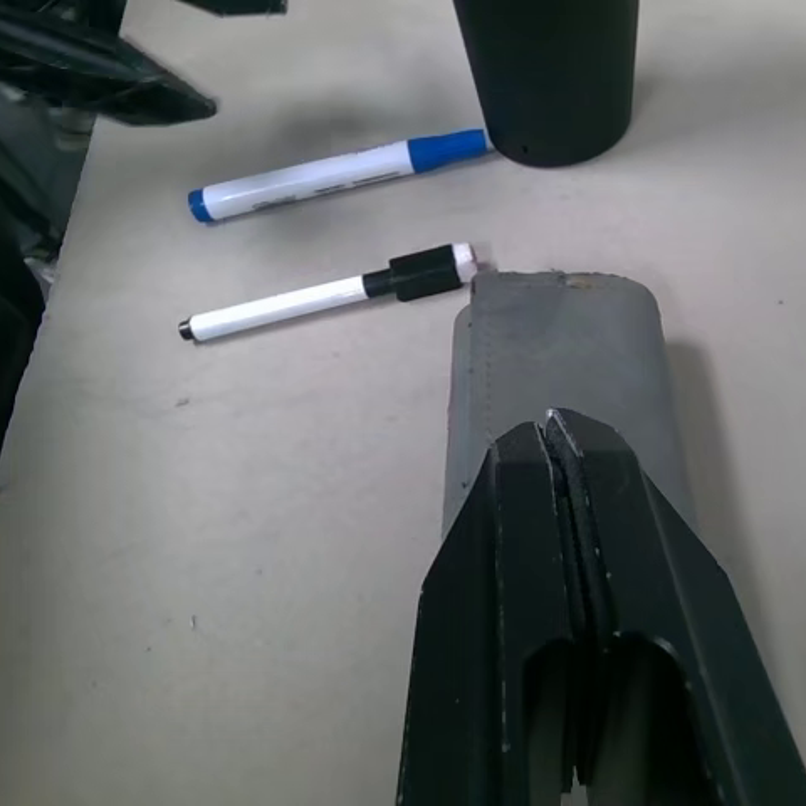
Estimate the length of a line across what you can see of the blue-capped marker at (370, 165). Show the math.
Physical span ≈ 12.4 cm
Opposite edges: (190, 208), (484, 139)
Apparent span = √((484 − 190)² + (208 − 139)²) = 302 px
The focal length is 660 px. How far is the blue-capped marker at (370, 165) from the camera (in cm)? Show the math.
Depth = focal length × physical span ÷ apparent span = 660 × 12.4 ÷ 302 = 27.1 cm
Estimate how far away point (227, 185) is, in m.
0.27
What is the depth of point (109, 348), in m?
0.25
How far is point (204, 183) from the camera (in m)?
0.30
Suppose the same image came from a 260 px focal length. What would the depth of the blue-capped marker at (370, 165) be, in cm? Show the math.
Depth = focal length × physical span ÷ apparent span = 260 × 12.4 ÷ 302 = 10.7 cm
